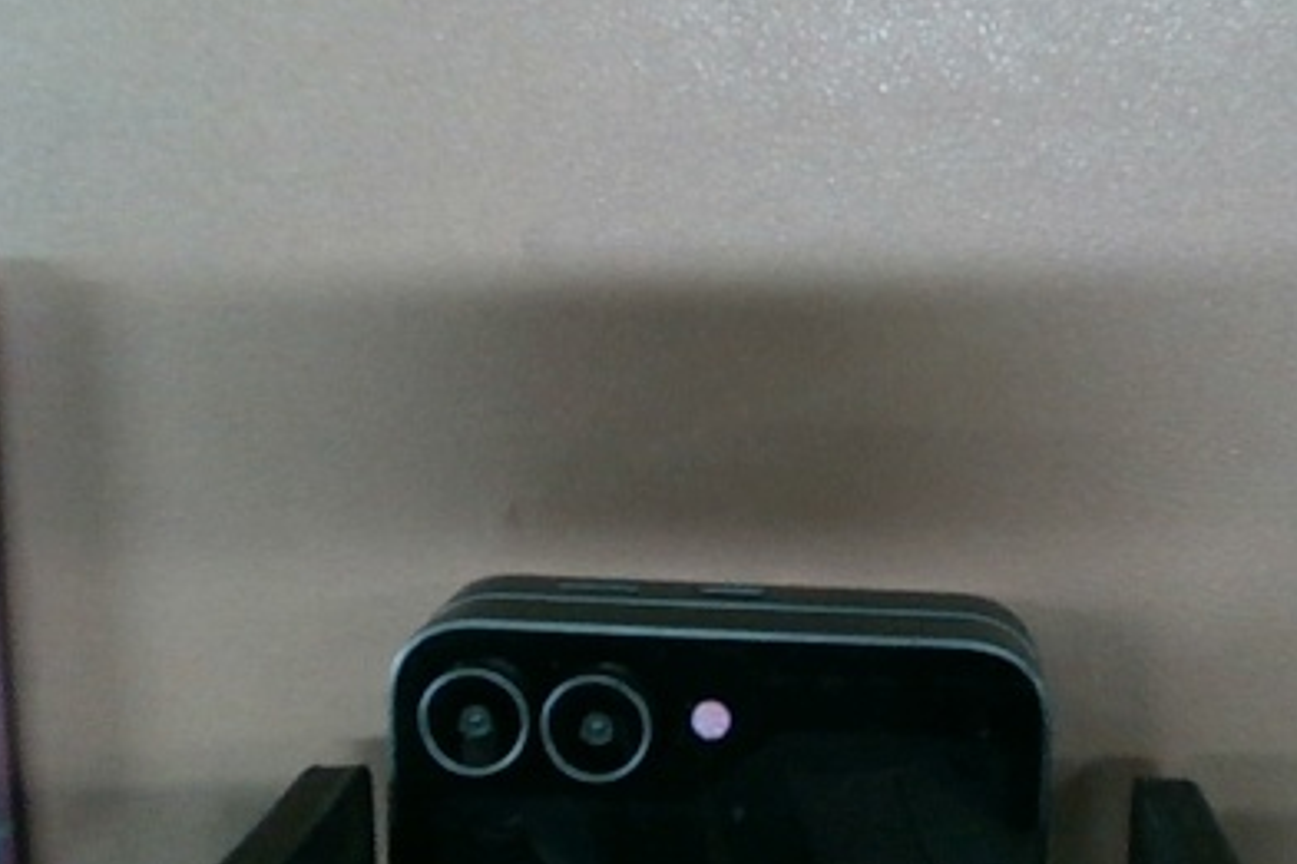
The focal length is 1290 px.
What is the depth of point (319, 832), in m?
0.136
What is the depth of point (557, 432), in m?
0.148
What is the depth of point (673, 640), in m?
0.133
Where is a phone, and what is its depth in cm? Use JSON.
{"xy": [719, 832], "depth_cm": 13.6}
